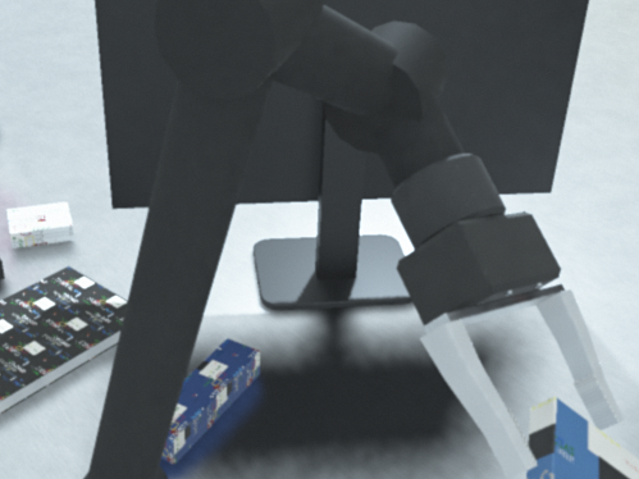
- 3D dist the box near x=584, y=477 to the spot at pixel x=466, y=99: 0.76m
- range to the spot at pixel x=287, y=192: 1.27m
- far object the spot at pixel x=466, y=99 vs the box near x=584, y=477: the spot at pixel x=466, y=99
- Euclidean the spot at pixel x=287, y=192–the spot at pixel x=106, y=101: 0.27m
